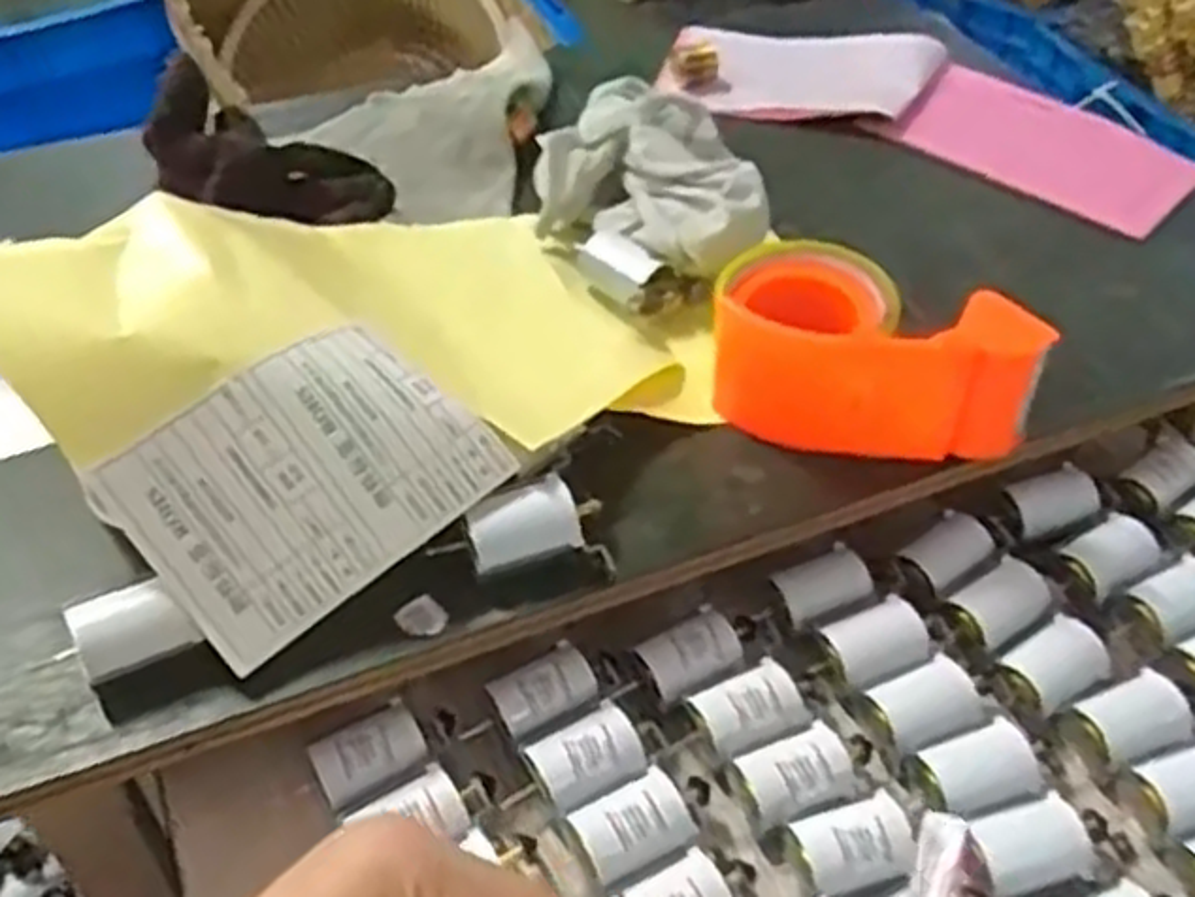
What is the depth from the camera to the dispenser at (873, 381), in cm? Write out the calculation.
Edge pixels: (713, 314), (1030, 407)
Physical span parallel to the image plane ≈ 16.7 cm
Span in pixels = √((1030 - 713)² + (407 - 314)²) = 330 px
Focal length ≈ 1170 px
Depth = focal length · physical span / span in pixels = 1170 · 16.7 / 330 = 59.2 cm
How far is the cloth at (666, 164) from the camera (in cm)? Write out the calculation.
Edge pixels: (533, 182), (764, 182)
Physical span parallel to the image plane ≈ 13.7 cm
Span in pixels = 764 - 533 = 231 px
Depth = focal length · physical span / span in pixels = 1170 · 13.7 / 231 = 69.4 cm
